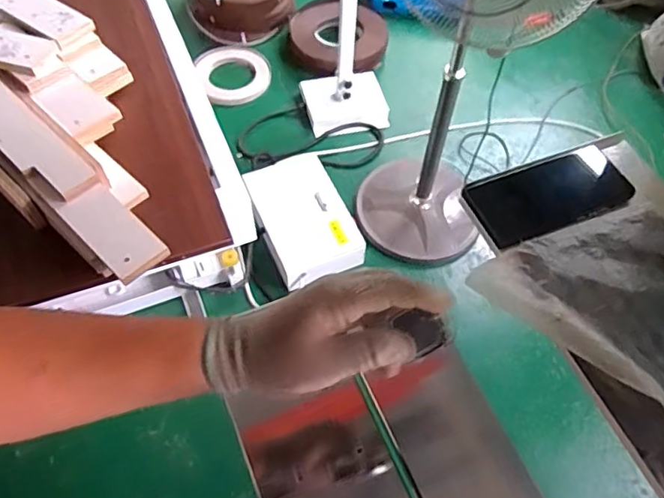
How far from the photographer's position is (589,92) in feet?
7.123

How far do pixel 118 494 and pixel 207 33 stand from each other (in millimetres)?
1628

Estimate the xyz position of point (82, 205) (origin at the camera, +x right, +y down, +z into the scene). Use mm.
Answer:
(-367, -64, 836)

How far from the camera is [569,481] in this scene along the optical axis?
143.3 centimetres

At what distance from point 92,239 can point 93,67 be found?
14.26 inches

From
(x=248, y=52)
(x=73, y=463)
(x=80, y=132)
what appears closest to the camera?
(x=80, y=132)

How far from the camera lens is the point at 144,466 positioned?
1.426m

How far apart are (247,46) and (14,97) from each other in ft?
4.430

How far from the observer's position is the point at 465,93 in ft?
6.711

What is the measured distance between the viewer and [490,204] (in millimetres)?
1108

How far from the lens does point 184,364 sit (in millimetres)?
394

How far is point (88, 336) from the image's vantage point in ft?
1.261

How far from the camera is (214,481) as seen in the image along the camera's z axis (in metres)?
1.393

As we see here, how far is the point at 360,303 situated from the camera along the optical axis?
365 mm

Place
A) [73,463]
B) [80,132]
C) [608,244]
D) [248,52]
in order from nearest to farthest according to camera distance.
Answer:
[608,244] < [80,132] < [73,463] < [248,52]

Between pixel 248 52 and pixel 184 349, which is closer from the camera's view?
pixel 184 349

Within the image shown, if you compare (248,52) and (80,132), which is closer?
(80,132)

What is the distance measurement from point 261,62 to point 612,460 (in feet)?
5.852

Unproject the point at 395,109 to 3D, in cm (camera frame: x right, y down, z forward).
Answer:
(24.6, -52.8, 208.9)

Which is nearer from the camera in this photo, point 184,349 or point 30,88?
point 184,349

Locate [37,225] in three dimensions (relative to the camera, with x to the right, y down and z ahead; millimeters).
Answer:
(-461, -37, 891)

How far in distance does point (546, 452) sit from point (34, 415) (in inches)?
55.92

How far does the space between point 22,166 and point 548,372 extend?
1.385 m
